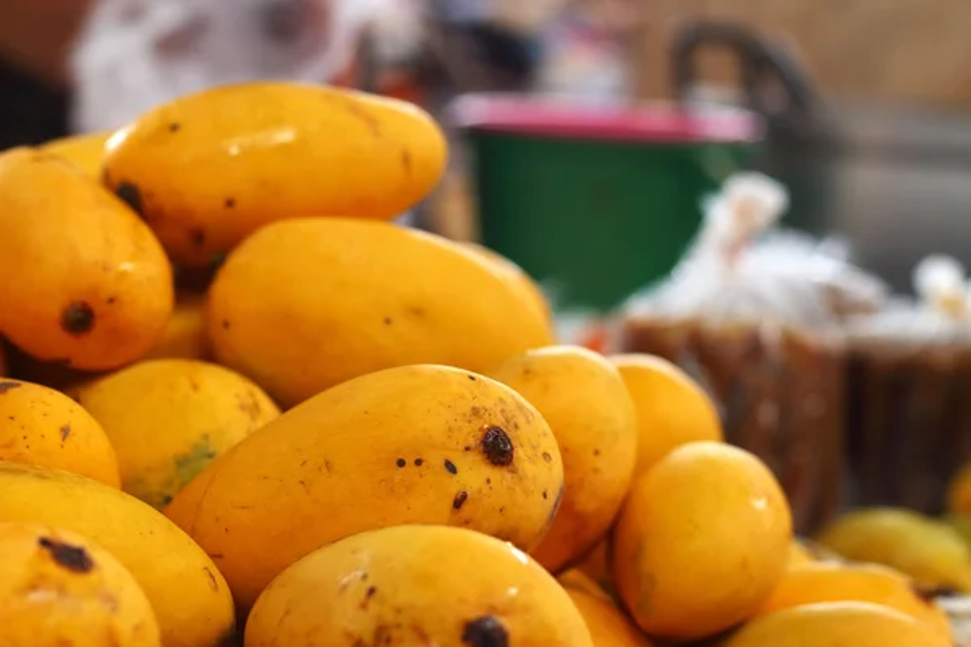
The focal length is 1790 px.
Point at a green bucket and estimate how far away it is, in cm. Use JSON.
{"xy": [597, 186], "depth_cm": 139.8}
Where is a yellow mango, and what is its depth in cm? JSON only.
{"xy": [376, 473], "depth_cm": 59.3}
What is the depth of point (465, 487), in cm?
58.8
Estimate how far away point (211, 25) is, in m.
1.213
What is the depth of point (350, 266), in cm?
67.3
